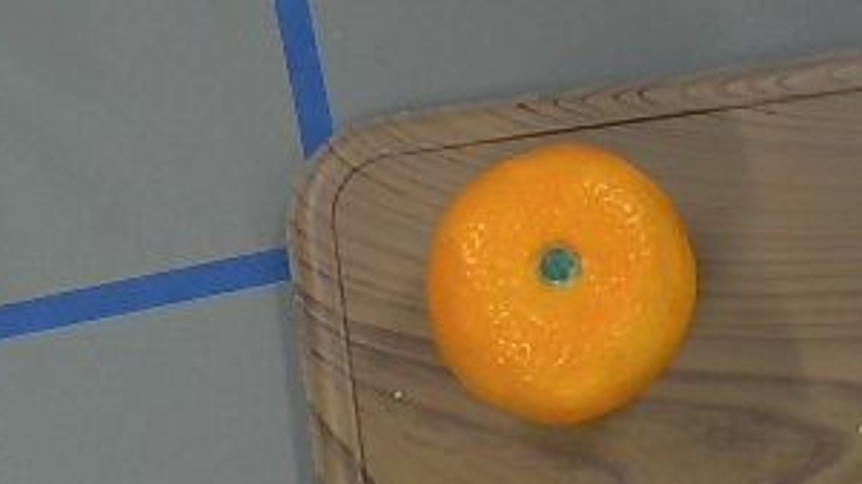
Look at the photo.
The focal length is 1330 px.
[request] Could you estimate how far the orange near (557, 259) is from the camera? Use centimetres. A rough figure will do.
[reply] 33 cm
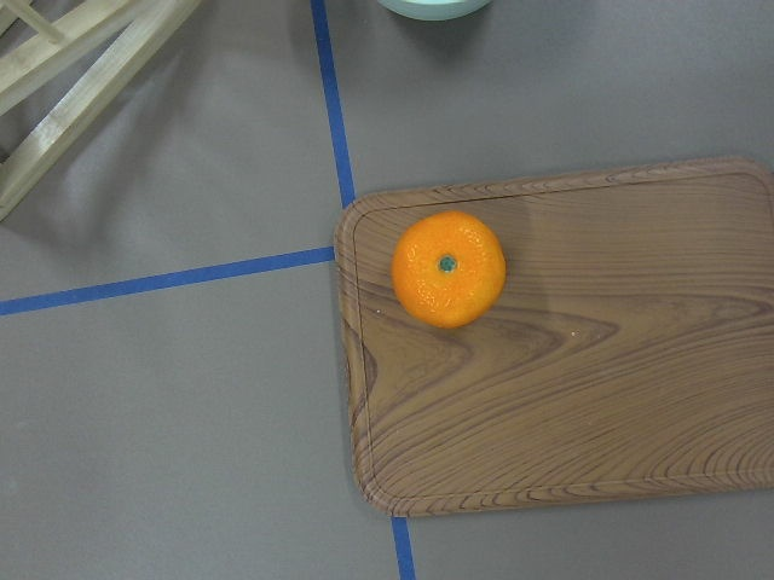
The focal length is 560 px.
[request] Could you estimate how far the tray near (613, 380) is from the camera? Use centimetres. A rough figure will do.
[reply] 37 cm
